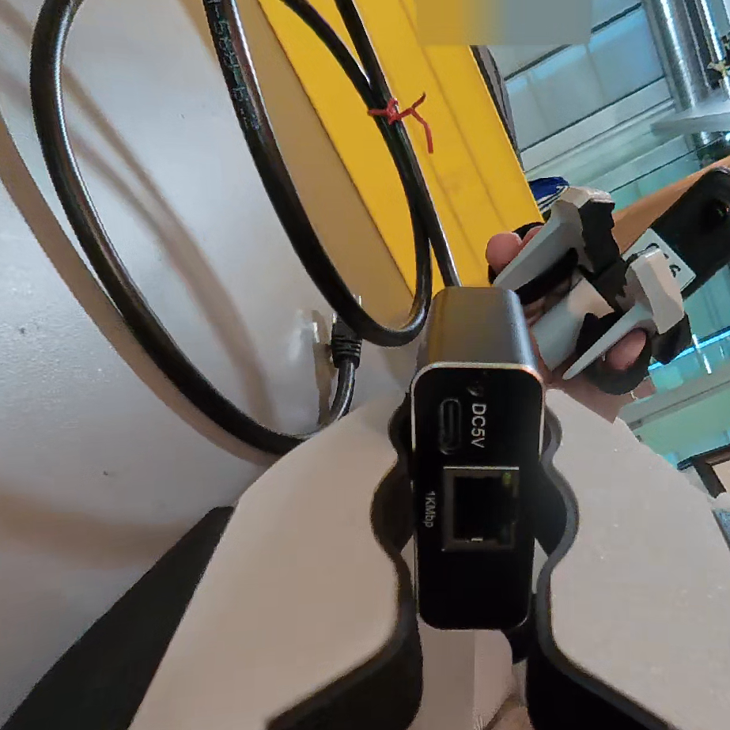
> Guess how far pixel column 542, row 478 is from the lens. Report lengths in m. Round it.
0.11 m from the camera.
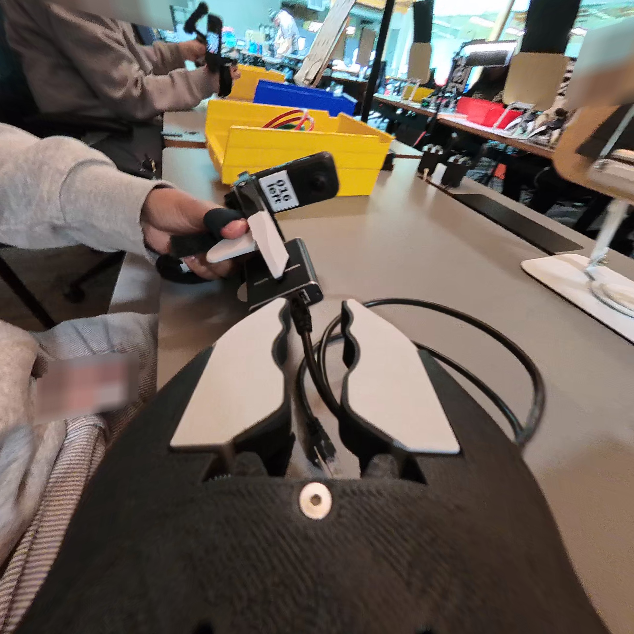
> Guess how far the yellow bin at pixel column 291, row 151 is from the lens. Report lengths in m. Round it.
0.41 m from the camera.
